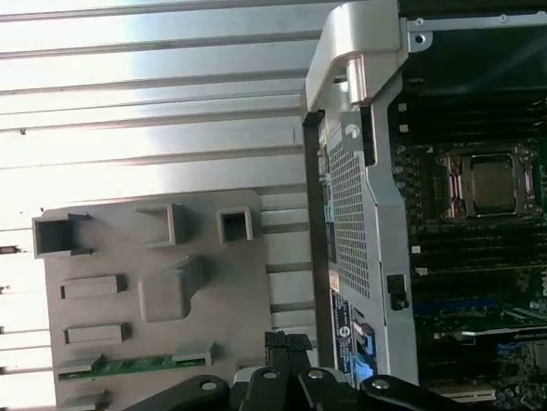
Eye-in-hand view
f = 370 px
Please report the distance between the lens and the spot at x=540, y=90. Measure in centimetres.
Close to 36.9 cm.
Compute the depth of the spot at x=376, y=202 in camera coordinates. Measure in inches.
About 8.3 in from the camera.
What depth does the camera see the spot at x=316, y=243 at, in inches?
Estimated at 14.1 in.
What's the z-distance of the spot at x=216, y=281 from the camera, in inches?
Roughly 14.3 in from the viewpoint.
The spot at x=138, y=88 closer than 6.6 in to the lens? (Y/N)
N
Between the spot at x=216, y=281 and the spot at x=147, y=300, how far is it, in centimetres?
Roughly 14.2 cm in a straight line.
